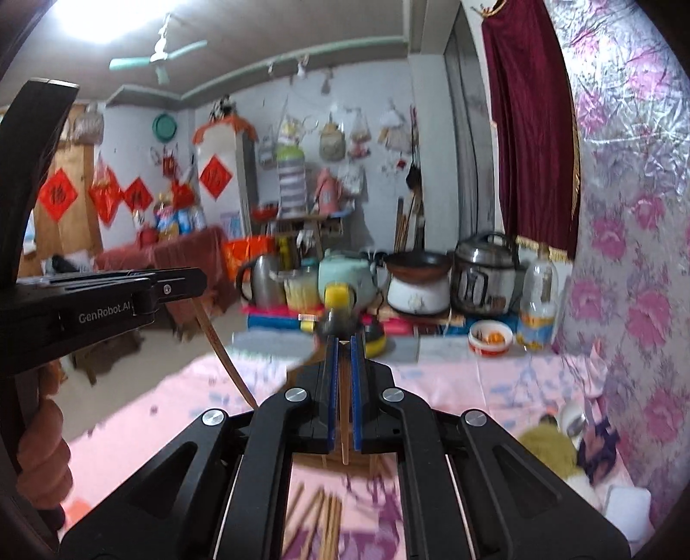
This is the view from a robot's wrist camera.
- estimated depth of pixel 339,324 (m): 0.36
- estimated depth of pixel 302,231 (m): 2.13
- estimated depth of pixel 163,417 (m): 0.40
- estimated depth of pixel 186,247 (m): 1.65
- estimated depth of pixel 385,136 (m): 2.10
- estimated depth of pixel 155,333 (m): 1.81
